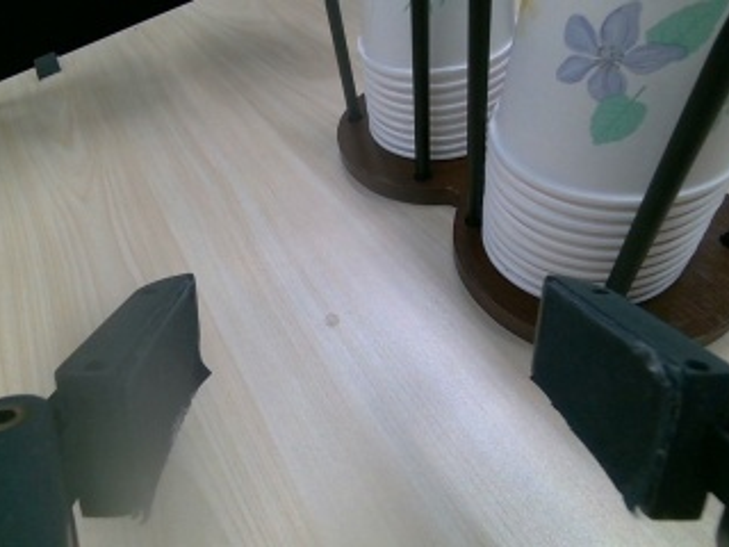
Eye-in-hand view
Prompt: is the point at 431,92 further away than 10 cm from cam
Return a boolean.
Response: true

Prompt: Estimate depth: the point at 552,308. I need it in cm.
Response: 9.5 cm

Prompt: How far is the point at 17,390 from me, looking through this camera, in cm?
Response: 20.3 cm

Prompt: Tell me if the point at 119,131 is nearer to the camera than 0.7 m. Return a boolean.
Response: true

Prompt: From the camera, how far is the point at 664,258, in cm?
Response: 16.2 cm

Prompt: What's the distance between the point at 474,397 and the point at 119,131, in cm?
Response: 29.4 cm

